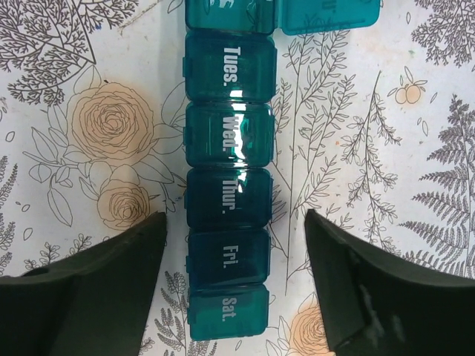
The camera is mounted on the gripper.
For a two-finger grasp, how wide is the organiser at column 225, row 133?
2.8 centimetres
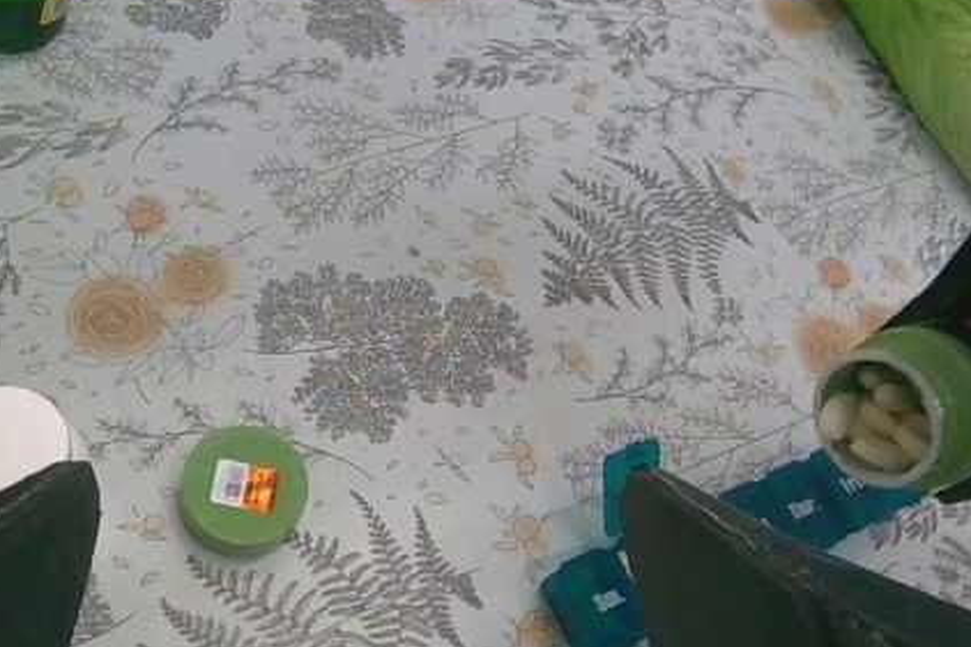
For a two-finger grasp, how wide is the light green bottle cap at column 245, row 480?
4.8 centimetres
